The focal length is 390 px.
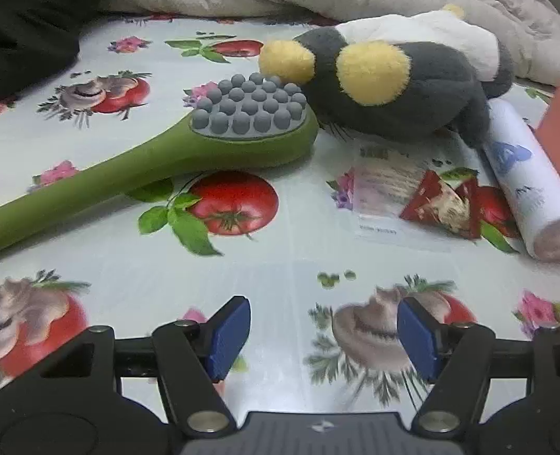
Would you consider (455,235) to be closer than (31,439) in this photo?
No

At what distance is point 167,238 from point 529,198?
0.292 meters

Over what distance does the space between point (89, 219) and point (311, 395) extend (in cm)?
18.9

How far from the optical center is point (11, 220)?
219mm

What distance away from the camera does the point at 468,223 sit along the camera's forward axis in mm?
289

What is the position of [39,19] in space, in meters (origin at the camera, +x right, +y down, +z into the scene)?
(-0.281, -0.228, 0.335)

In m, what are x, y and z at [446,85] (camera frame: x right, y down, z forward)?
(0.128, -0.112, 0.273)

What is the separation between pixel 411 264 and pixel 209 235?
14.5cm

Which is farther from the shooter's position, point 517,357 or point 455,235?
point 455,235

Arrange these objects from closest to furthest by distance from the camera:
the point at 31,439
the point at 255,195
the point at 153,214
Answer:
the point at 31,439 → the point at 153,214 → the point at 255,195

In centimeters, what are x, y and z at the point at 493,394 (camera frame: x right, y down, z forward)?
(12.9, 10.6, 20.1)

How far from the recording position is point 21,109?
332 millimetres

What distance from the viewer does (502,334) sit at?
23.3 centimetres

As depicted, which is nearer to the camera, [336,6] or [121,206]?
[121,206]

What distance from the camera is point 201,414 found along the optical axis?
0.065 meters

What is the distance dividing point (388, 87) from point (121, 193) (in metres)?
0.206

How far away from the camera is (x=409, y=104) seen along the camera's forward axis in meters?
0.277

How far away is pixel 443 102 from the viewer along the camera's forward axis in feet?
0.920

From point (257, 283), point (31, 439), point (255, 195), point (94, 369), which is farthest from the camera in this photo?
point (255, 195)

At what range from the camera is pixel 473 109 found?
328mm

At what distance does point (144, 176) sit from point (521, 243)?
319 mm

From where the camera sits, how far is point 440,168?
0.354m

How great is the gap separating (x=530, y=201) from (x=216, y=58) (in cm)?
36.4
